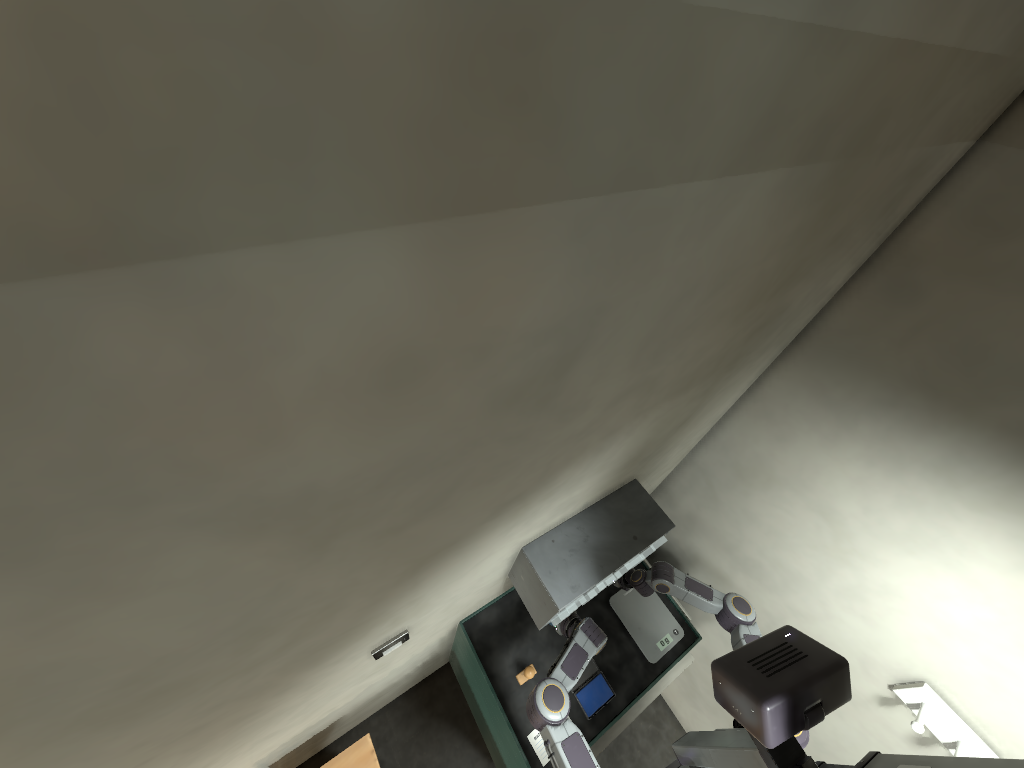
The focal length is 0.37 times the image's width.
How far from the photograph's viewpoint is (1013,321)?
690mm

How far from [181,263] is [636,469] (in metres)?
1.070

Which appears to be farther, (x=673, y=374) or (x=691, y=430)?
(x=691, y=430)

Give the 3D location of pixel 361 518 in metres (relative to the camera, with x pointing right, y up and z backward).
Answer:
(-0.161, -0.144, -0.433)

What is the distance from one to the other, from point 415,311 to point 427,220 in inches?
2.47

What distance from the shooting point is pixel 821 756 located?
133.0 centimetres

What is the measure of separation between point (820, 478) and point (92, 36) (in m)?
1.350

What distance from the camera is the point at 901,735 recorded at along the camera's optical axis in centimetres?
108.3

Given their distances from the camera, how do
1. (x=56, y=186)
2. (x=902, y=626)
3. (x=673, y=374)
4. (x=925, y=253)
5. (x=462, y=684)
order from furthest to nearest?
(x=462, y=684)
(x=902, y=626)
(x=925, y=253)
(x=673, y=374)
(x=56, y=186)

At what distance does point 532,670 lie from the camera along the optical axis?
117.5 centimetres

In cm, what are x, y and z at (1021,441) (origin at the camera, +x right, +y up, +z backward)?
(91.4, -10.3, -72.7)

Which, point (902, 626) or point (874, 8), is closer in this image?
point (874, 8)

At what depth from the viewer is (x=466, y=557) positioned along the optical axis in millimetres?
782

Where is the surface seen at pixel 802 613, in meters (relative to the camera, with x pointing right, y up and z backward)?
(0.873, -0.690, -1.218)

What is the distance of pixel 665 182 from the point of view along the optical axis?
31.2 cm

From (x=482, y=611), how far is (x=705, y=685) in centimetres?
114.5

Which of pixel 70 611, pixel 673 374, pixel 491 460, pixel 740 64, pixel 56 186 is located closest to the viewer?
pixel 56 186

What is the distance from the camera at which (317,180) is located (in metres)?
0.181

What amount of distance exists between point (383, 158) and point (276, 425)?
18.5cm

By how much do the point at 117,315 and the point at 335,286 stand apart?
0.091m

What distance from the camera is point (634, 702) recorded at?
1.217 m

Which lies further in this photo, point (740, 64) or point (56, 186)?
point (740, 64)

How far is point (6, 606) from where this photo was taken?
0.257 metres
